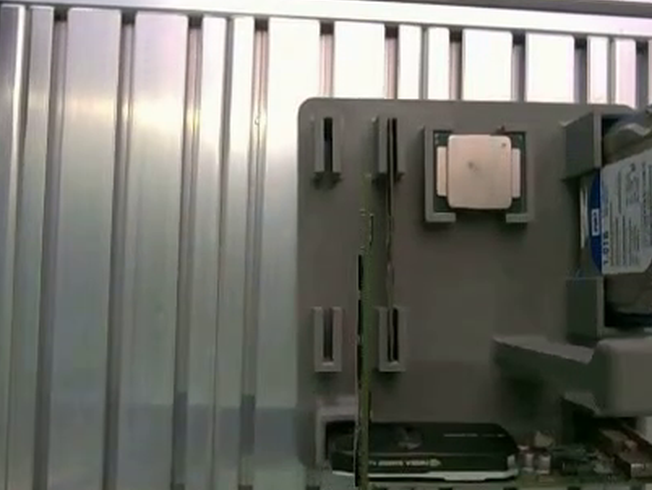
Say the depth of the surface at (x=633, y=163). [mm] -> 324 mm
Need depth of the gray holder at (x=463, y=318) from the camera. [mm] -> 377 mm
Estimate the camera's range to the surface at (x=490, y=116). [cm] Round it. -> 39 cm
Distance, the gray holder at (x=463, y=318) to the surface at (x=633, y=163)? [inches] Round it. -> 5 in
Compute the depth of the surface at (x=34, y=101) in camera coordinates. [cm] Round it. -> 38 cm
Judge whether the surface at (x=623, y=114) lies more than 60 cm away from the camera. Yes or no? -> no
